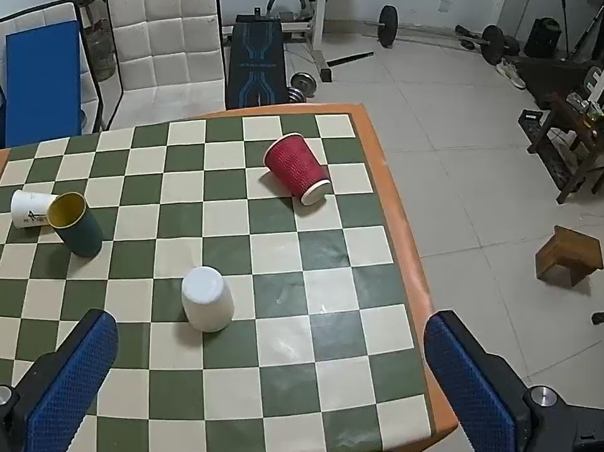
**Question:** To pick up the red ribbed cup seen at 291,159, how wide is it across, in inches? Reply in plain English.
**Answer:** About 2.8 in, judging by the image.

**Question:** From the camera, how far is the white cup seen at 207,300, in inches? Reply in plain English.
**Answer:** It's 18.6 in away.

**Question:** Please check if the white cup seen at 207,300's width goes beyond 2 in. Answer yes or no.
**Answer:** Yes.

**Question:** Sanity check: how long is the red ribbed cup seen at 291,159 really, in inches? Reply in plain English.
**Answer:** 4.8 in, roughly.

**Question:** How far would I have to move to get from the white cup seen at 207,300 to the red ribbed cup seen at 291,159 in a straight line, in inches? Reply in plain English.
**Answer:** ~11.2 in

